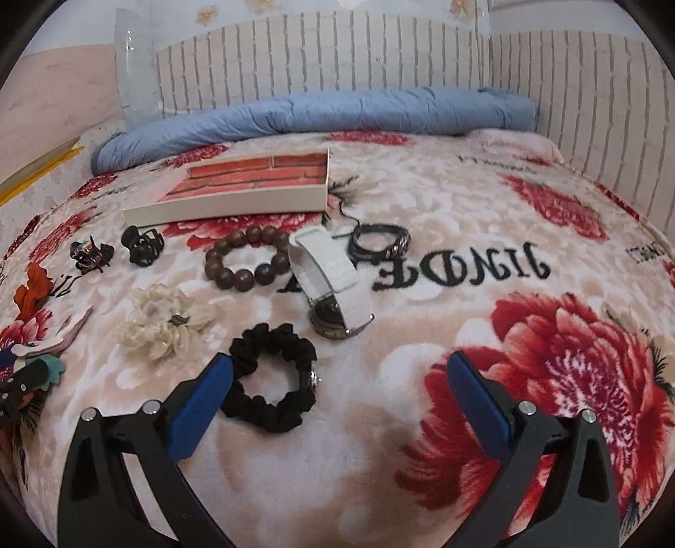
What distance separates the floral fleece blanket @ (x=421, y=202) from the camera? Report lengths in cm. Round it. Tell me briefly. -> Its depth is about 34 cm.
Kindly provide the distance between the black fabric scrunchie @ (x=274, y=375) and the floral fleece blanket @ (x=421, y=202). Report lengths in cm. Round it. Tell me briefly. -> Close to 29 cm.
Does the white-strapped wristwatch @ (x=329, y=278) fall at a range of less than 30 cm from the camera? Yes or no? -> Yes
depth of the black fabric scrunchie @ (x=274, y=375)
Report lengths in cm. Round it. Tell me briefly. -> Maybe 14 cm.
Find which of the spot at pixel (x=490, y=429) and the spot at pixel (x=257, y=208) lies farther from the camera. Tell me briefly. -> I'd go with the spot at pixel (x=257, y=208).
